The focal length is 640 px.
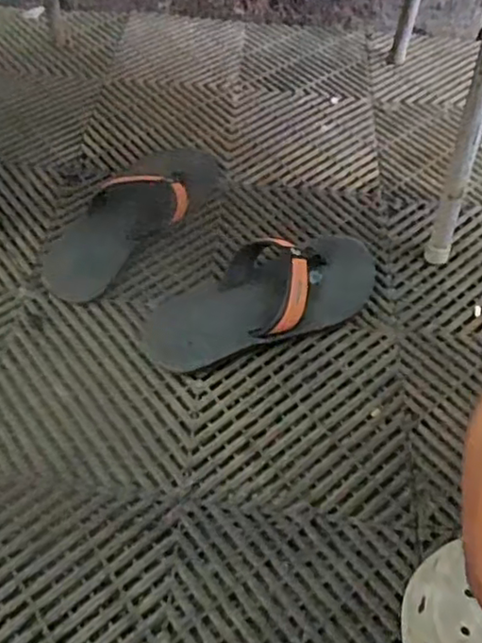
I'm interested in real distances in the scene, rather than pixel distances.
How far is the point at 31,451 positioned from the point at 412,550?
0.346 meters

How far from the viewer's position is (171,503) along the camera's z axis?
0.589 meters

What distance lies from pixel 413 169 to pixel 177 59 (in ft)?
1.346

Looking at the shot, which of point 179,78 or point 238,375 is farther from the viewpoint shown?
point 179,78

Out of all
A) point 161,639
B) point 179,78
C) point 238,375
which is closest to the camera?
point 161,639

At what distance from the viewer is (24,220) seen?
0.766 m

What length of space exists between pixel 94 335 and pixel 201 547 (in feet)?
0.771

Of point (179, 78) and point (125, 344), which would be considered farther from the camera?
point (179, 78)

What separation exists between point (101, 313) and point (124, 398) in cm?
10.2

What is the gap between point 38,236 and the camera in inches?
29.69

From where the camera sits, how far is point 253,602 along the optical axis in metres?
0.551

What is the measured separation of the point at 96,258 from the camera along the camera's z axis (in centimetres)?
71.3

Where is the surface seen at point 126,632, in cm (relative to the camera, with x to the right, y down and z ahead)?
(-9.0, 23.5, 53.0)

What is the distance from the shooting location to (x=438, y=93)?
95.3cm

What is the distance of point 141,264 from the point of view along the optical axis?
0.742m

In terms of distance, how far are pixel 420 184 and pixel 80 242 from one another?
0.447 meters

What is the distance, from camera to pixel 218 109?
90.4cm

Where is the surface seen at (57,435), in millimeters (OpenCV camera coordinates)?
(-175, 105, 617)

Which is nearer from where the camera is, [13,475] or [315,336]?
[13,475]

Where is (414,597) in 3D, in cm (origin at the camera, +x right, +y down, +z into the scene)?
(12.8, 20.2, 52.4)

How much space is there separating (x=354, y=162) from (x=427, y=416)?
369mm

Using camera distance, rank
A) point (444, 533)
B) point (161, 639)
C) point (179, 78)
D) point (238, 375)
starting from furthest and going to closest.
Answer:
1. point (179, 78)
2. point (238, 375)
3. point (444, 533)
4. point (161, 639)

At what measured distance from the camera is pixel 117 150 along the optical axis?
2.782ft
